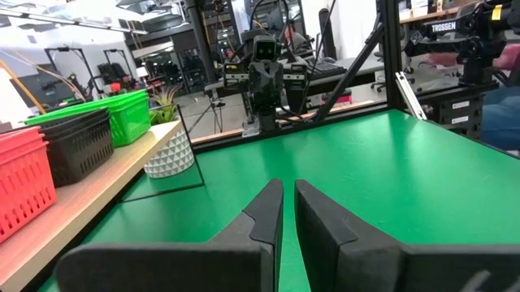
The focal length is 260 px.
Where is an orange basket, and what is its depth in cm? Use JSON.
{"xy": [28, 191], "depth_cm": 22.0}
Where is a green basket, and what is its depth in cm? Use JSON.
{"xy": [127, 105], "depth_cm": 39.9}
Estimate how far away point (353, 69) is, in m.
0.73
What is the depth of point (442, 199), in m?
0.35
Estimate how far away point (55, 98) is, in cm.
371.2
